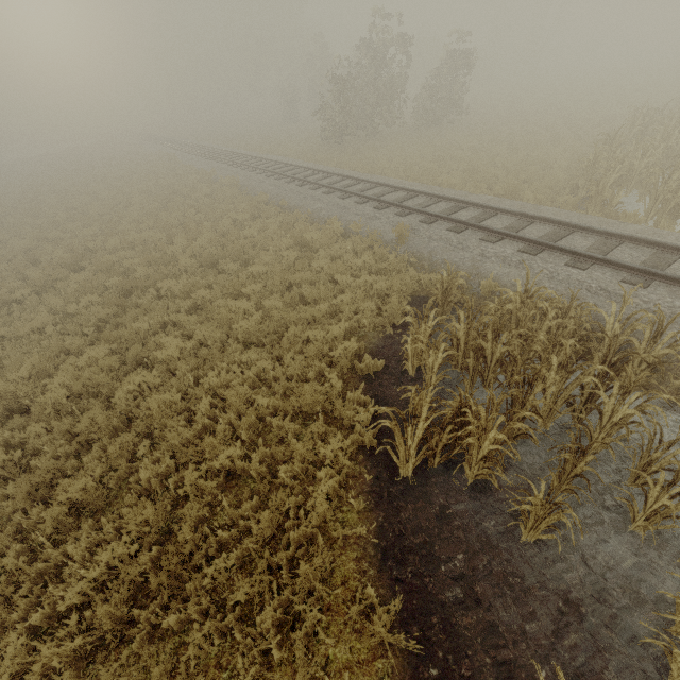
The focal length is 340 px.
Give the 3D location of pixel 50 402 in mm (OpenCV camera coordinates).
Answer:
(-6044, 1298, 7098)

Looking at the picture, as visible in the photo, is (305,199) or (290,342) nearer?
(290,342)

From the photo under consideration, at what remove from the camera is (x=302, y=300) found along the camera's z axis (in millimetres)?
9797

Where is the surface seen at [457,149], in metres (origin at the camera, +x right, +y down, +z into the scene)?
(6.93, -11.26, 20.08)

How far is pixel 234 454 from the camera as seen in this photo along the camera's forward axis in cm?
560

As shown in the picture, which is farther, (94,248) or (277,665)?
(94,248)

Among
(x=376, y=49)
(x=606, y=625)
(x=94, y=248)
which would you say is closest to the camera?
(x=606, y=625)

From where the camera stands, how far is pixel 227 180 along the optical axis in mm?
20531

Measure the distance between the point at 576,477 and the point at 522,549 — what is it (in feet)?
4.25

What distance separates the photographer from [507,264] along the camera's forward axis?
9.10m

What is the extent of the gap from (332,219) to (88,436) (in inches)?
411

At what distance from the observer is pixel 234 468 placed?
5.82 metres

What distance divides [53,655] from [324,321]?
6806 mm

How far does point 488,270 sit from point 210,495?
821cm

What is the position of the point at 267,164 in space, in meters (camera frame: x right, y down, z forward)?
(-4.85, -11.73, 22.67)

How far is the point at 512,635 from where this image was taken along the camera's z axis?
387cm

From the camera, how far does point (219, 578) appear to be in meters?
4.53

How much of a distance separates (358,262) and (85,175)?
30.0m

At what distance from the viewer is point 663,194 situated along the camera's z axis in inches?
408

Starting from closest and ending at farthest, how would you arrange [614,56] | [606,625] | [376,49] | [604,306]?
[606,625], [604,306], [376,49], [614,56]

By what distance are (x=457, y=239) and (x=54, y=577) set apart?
1147cm

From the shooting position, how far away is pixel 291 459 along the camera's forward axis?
546cm

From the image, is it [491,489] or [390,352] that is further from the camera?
[390,352]
